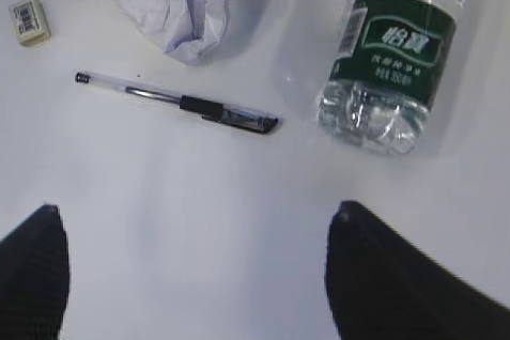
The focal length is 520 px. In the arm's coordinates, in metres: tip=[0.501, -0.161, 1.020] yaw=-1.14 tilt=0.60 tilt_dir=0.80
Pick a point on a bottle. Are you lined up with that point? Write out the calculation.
Bottle: at (400, 43)
Spot straight below the gripper: (272, 188)
Error right in the picture: about 0.077 m
Error up in the picture: about 0.080 m
Picture right, in the arm's axes = (cos(yaw), sin(yaw)) = (cos(-1.14), sin(-1.14)) = (0.418, -0.909)
Picture up, in the arm's axes = (-sin(yaw), cos(yaw)) = (0.909, 0.418)
Move = error right * picture right + error up * picture up = 0.077 * (0.418, -0.909) + 0.080 * (0.909, 0.418) = (0.105, -0.037) m
Goal = tip + move = (0.501, -0.161) + (0.105, -0.037) = (0.606, -0.198) m
Length of the move = sqrt(0.105^2 + (-0.037)^2) = 0.111 m
Lined up (within 0.02 m)? 0.111 >= 0.02, so no
